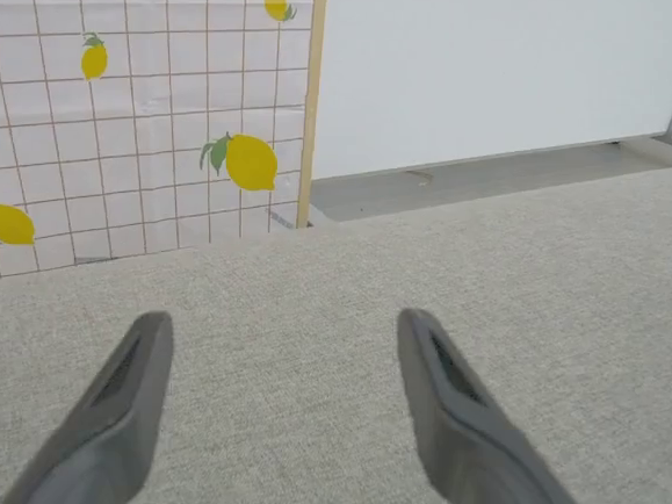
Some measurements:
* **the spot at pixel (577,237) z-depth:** 35 centimetres
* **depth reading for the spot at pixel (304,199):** 91 centimetres
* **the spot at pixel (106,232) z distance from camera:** 77 centimetres
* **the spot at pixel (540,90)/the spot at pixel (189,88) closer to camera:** the spot at pixel (189,88)
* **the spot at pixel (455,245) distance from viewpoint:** 32 centimetres
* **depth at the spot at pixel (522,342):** 25 centimetres
